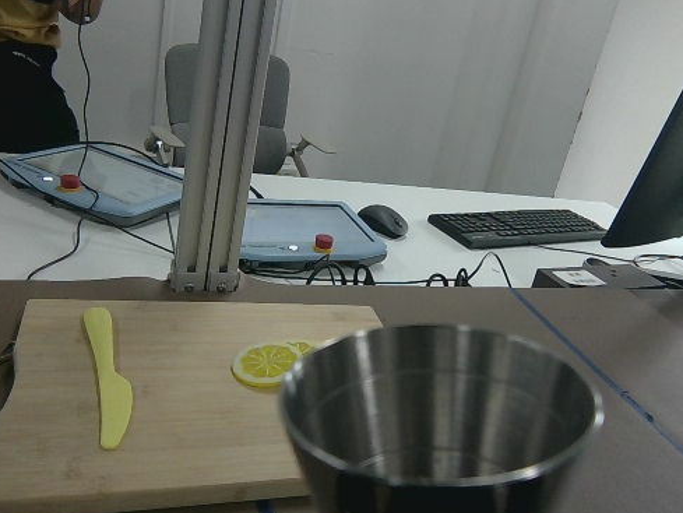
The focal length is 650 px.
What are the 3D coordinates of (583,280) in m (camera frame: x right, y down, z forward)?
(0.386, 0.038, 1.023)

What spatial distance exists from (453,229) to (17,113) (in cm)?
94.3

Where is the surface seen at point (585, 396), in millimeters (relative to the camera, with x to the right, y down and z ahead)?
(68, 39, 179)

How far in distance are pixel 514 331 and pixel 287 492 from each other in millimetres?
378

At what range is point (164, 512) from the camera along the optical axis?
0.425 metres

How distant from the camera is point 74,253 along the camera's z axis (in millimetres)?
927

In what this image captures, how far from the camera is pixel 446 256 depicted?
1180mm

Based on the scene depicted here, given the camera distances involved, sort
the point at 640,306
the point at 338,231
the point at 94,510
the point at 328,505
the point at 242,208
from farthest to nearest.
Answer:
the point at 338,231
the point at 640,306
the point at 242,208
the point at 94,510
the point at 328,505

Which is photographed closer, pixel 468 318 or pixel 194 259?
pixel 194 259

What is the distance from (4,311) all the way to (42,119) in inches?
37.41

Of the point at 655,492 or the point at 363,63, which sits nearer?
the point at 655,492

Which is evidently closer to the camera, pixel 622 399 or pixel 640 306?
pixel 622 399

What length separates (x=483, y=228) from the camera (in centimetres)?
130.6

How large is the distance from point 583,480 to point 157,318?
1.280ft

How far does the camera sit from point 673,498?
527 millimetres

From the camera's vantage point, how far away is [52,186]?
105.0 cm

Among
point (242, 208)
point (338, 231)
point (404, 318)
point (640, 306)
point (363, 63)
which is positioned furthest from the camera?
point (363, 63)

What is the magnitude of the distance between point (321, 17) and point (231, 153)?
2062 mm

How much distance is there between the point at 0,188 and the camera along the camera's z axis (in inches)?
42.52

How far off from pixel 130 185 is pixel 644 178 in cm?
82.1

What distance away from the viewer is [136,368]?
1.721 ft

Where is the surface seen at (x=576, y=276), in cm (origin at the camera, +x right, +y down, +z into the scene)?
(37.8, 3.2, 103.2)

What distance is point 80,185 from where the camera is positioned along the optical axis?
106.0 centimetres
